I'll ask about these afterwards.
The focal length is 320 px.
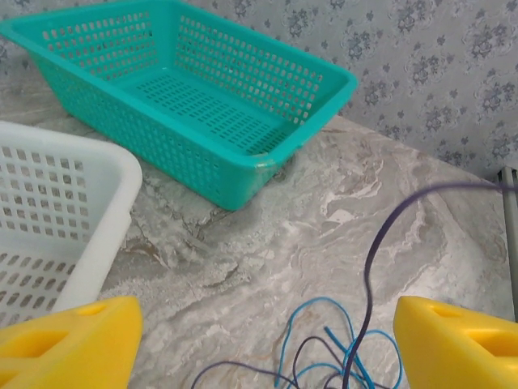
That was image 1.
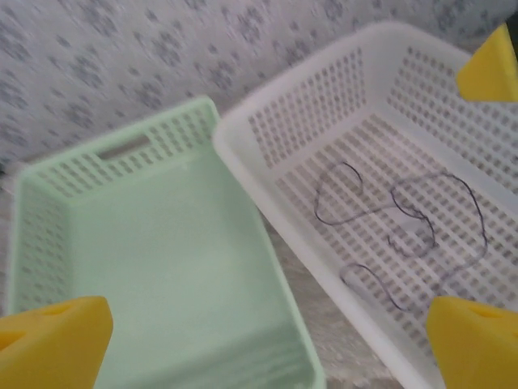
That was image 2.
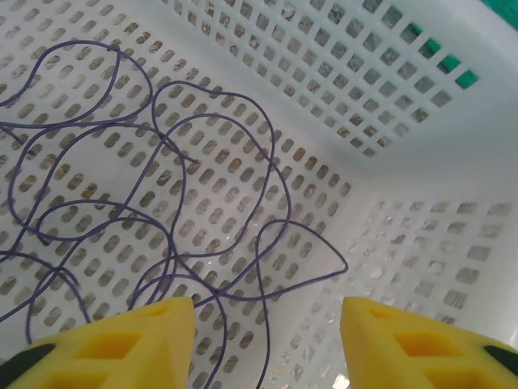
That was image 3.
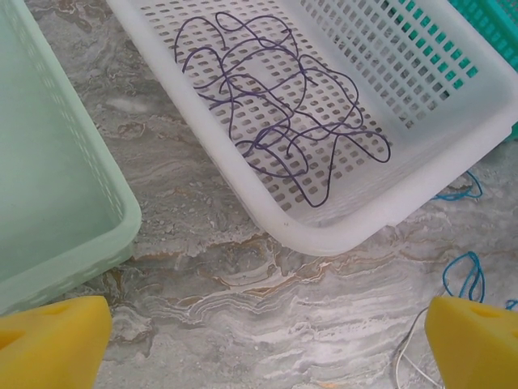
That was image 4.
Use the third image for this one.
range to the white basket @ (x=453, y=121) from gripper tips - 12.3 cm
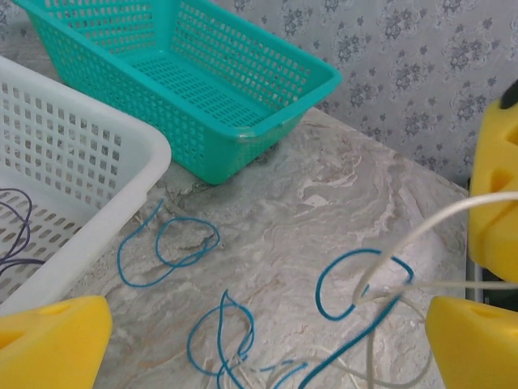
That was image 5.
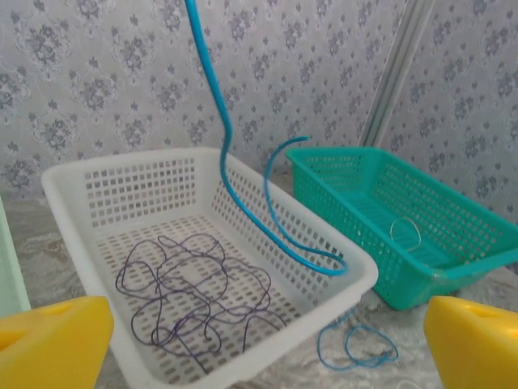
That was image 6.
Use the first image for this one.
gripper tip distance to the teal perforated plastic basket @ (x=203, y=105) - 43.5 cm
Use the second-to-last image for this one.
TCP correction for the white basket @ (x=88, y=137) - 14.3 cm to the left / 0.4 cm up
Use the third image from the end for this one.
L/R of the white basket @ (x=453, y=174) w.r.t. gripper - right
